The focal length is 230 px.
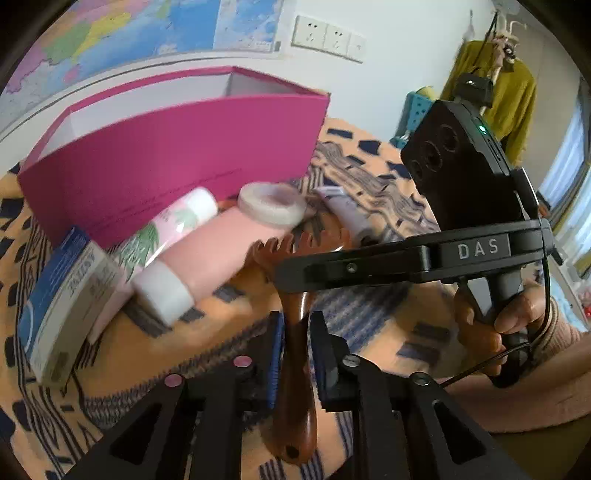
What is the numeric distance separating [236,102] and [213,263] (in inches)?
4.92

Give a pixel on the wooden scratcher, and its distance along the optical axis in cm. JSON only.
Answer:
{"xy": [296, 355], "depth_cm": 10.7}

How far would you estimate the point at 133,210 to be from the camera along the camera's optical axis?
15.1cm

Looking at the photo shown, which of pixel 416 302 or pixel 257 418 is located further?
pixel 416 302

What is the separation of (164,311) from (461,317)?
0.19m

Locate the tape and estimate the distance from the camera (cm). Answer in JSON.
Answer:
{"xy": [270, 204], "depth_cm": 18.0}

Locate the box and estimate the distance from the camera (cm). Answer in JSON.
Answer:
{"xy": [177, 147], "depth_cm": 14.0}

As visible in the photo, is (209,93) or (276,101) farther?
(209,93)

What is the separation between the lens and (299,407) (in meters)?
0.10

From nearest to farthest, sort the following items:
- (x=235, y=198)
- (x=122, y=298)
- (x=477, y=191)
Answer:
(x=477, y=191), (x=122, y=298), (x=235, y=198)

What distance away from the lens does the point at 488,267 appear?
0.204ft

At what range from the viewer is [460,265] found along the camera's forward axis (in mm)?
66

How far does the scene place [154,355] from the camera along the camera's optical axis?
0.11 m

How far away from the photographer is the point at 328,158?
1.012 ft

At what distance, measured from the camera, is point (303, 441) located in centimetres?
8.8

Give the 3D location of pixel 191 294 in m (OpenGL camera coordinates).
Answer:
(-0.062, -0.020, -0.124)

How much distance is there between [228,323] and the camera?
141 millimetres

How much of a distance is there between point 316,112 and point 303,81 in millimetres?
364

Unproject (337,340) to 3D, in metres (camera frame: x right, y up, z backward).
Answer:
(0.018, -0.035, -0.093)

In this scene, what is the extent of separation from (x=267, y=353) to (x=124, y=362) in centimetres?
10.6
